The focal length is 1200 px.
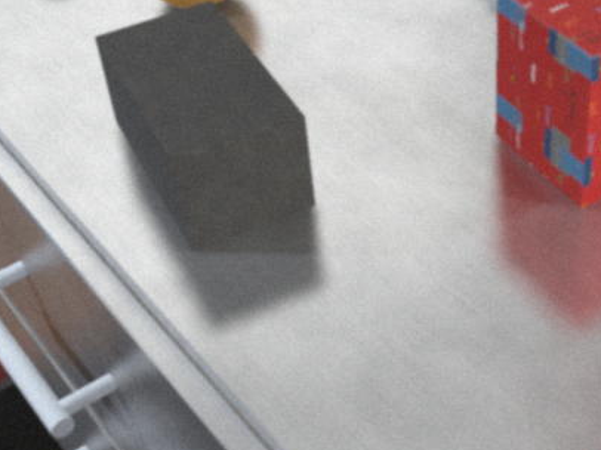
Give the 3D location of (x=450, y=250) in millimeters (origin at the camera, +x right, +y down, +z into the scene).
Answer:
(60, 10, 474)

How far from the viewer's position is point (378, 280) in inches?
18.34

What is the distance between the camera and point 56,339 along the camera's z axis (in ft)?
2.05

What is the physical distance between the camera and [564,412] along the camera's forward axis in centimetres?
40.9

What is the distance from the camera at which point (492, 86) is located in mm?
553

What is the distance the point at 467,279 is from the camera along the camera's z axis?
0.46m

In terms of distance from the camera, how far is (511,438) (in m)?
0.40

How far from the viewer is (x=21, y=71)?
60.1 cm

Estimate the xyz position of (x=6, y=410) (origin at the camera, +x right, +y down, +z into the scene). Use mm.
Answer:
(-222, 141, 914)

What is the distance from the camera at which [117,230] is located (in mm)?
504

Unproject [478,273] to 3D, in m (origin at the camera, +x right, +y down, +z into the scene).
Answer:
(0.069, 0.019, 0.463)

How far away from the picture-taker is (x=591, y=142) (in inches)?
18.22
